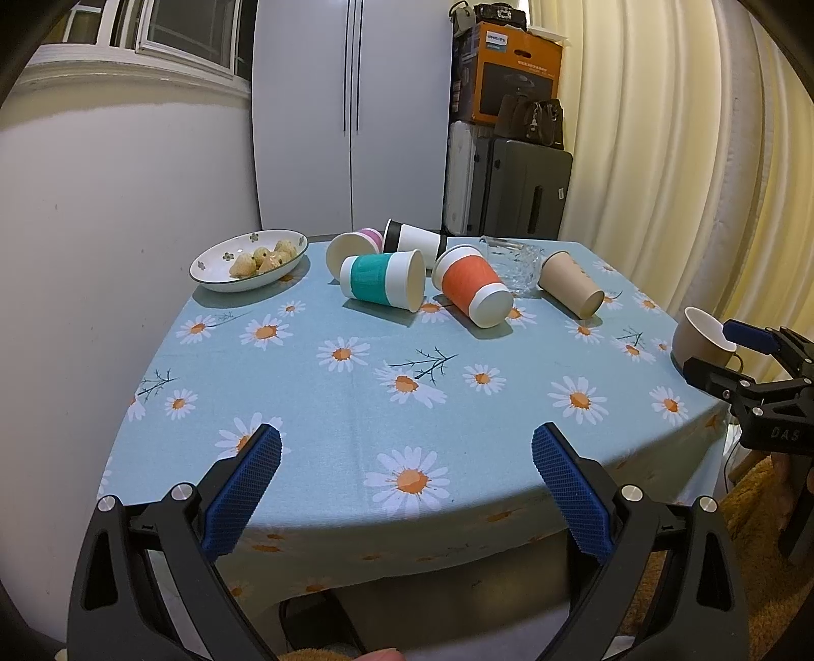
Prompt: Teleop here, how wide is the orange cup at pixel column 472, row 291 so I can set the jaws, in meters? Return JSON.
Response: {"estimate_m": 0.062}

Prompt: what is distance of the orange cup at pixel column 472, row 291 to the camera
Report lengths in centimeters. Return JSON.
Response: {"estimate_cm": 34.1}

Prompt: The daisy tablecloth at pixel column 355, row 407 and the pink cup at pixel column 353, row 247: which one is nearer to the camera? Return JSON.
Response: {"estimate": "daisy tablecloth"}

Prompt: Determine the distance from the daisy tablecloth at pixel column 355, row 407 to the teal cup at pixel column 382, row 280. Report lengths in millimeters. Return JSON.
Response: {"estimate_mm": 152}

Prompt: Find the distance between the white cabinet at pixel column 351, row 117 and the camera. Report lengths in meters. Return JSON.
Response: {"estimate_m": 1.238}

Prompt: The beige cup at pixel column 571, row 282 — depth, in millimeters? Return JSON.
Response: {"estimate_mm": 380}

